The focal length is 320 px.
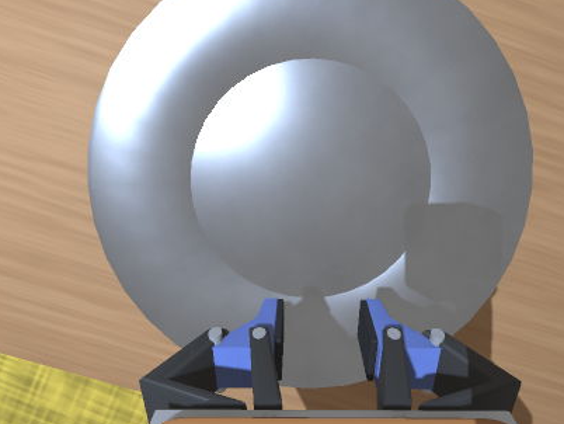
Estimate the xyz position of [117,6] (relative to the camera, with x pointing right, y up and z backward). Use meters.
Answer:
(-0.084, 0.107, -0.161)

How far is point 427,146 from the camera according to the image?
166 millimetres

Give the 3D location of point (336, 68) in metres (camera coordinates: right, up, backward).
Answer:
(0.029, 0.076, -0.159)

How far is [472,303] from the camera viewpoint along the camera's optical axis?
0.174 metres

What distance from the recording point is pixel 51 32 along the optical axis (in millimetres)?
165

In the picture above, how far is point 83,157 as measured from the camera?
0.179 m

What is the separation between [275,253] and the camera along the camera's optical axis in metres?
0.183

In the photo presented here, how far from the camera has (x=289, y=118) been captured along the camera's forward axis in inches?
6.52

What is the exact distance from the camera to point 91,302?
0.650 ft

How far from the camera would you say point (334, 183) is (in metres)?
0.172
